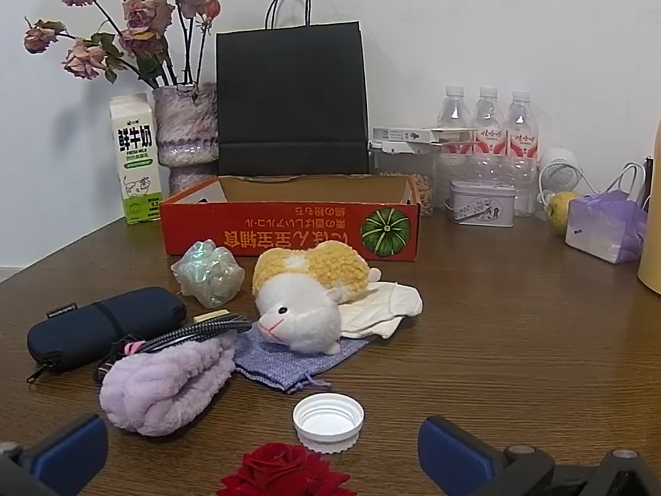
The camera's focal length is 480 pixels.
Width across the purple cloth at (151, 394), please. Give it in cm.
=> 4.8 centimeters
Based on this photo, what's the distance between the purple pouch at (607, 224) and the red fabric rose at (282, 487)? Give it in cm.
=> 57.8 centimeters
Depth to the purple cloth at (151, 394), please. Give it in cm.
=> 26.3 centimeters
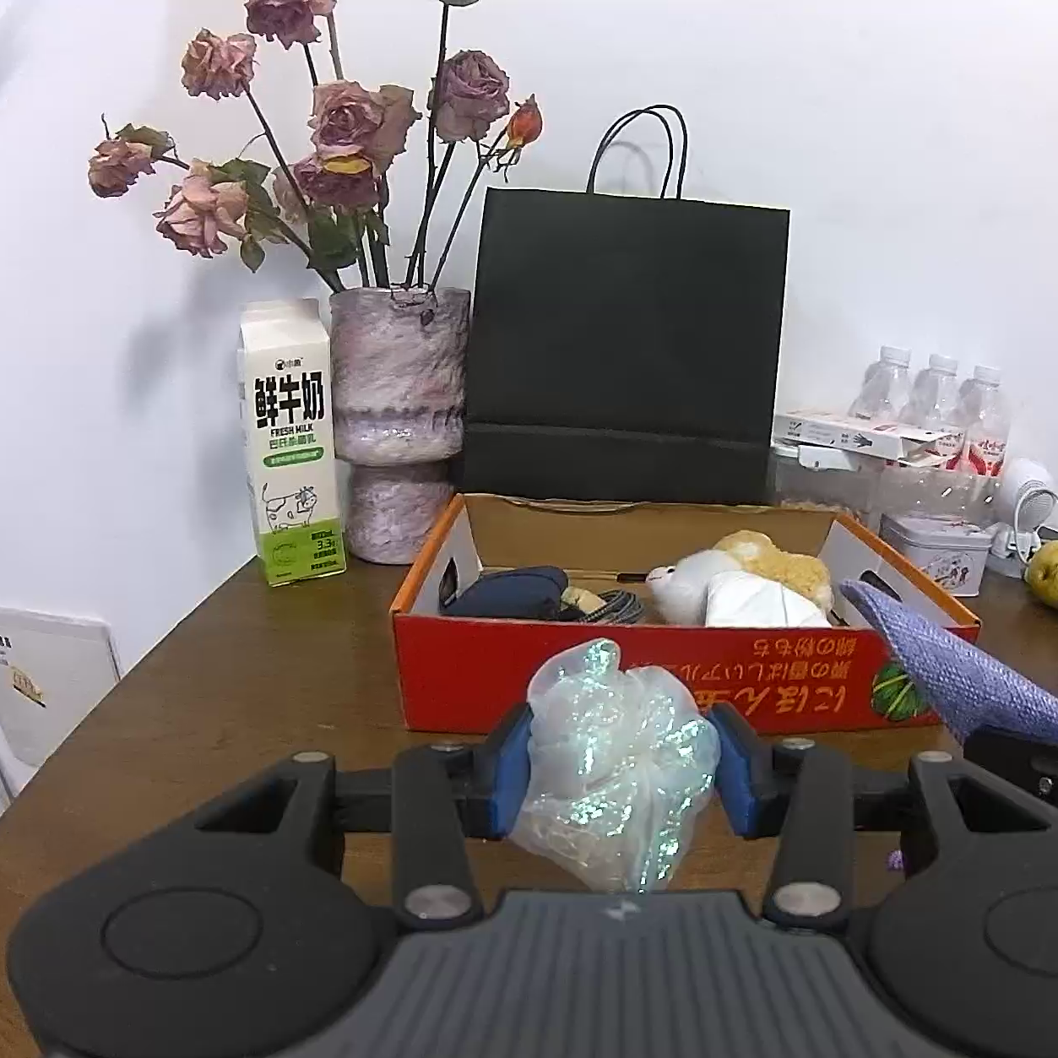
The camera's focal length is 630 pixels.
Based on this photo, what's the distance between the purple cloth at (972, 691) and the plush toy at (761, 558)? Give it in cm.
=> 28.8 centimeters
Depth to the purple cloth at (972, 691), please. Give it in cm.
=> 17.3 centimeters
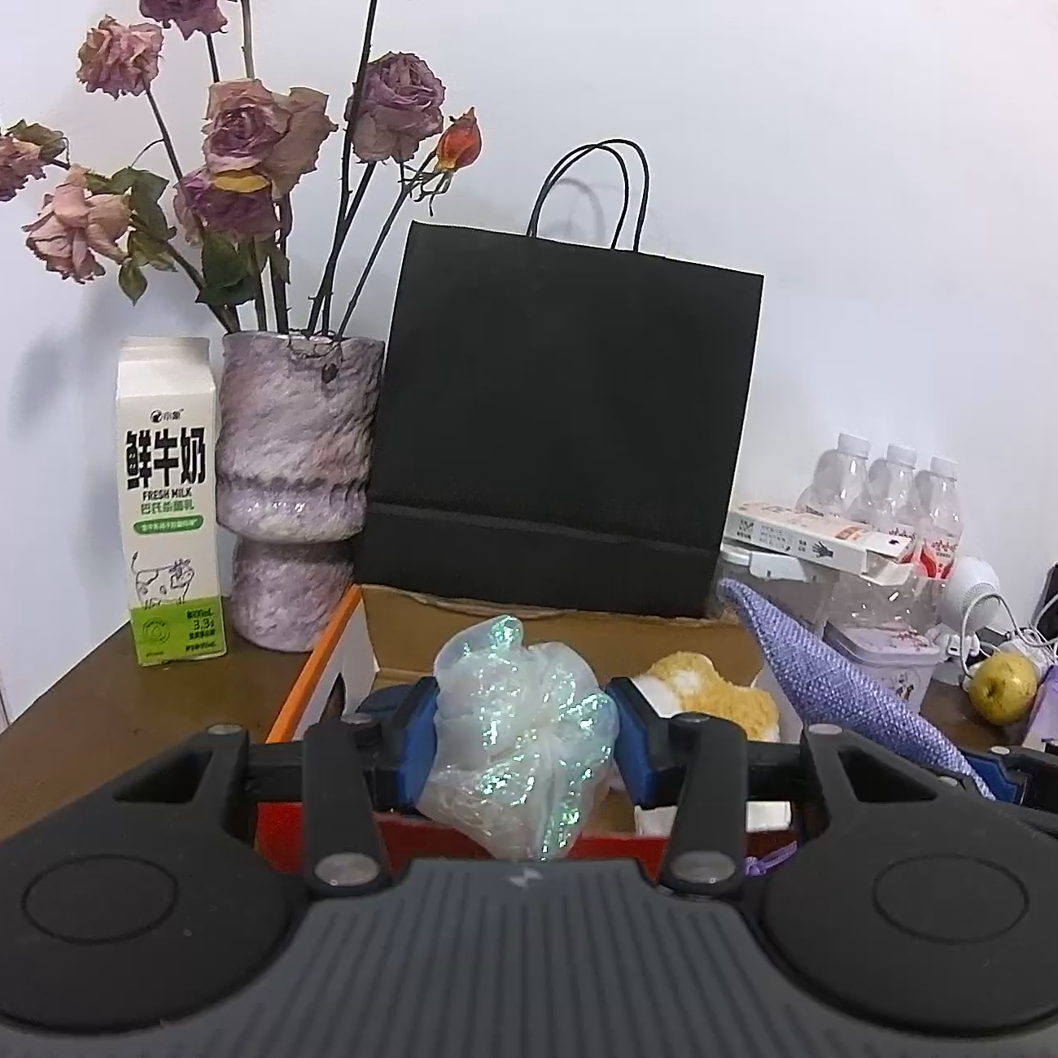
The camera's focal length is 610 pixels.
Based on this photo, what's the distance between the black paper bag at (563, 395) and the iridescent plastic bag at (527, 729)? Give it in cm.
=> 30.5 centimeters
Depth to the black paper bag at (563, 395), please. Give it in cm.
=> 40.0 centimeters
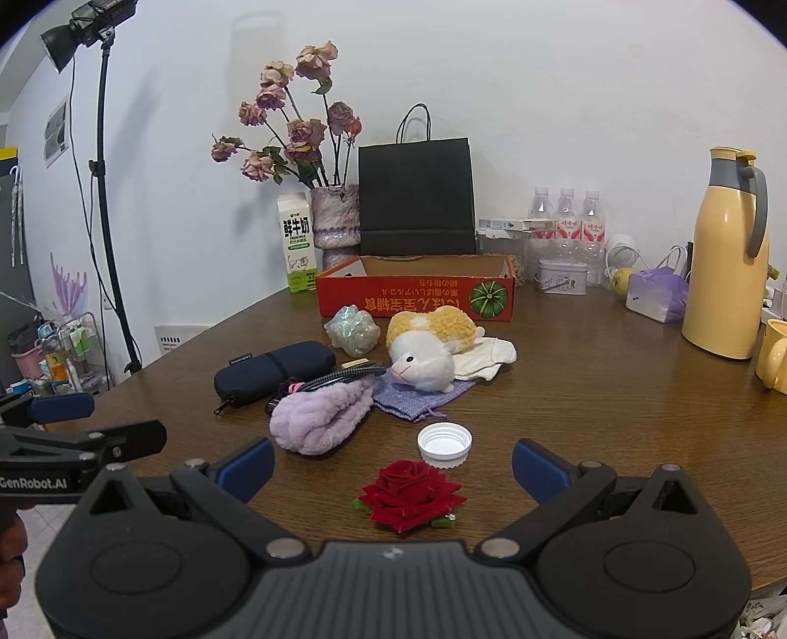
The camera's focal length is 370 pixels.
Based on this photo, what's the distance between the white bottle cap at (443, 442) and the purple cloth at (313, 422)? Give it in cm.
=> 9.9 centimeters
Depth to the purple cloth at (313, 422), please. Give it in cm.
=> 26.4 centimeters
